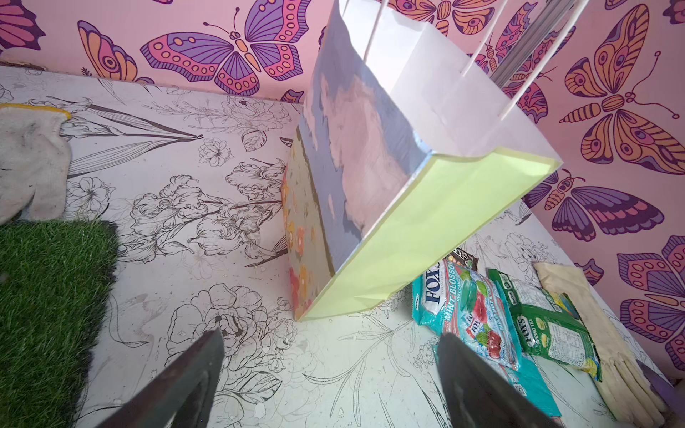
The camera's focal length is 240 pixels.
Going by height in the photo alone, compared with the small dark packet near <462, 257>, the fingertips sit lower.
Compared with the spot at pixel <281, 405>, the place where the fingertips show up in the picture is higher.
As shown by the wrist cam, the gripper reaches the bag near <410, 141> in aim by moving up.
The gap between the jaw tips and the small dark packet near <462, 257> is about 41 cm.
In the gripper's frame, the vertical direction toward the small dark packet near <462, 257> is down.
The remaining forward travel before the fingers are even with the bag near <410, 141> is 5 cm.
